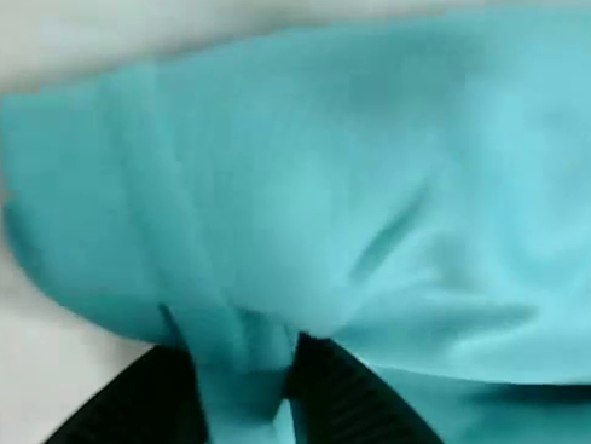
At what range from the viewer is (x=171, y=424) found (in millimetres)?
91

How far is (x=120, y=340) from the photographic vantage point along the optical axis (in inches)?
4.49

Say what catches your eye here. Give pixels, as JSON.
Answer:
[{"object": "teal shirt", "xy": [369, 212]}]

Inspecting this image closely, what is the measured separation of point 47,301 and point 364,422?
6.4 cm

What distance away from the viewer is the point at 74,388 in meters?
0.123

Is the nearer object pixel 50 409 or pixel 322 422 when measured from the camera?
pixel 322 422

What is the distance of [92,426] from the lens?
3.47 inches

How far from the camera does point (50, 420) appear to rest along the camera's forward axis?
130mm

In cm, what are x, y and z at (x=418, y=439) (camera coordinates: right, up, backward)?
(2.0, -3.5, -8.8)

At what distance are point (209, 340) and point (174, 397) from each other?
1.6cm

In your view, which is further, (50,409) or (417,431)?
(50,409)

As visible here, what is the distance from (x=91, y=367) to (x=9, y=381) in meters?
0.019

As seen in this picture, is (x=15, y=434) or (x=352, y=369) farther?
(x=15, y=434)

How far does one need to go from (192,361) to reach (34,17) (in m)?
0.069

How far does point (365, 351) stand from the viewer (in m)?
0.129

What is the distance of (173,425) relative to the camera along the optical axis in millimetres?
91

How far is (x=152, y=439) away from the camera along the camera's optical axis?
0.087m

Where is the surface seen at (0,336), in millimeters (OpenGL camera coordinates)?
(-60, -23, -108)
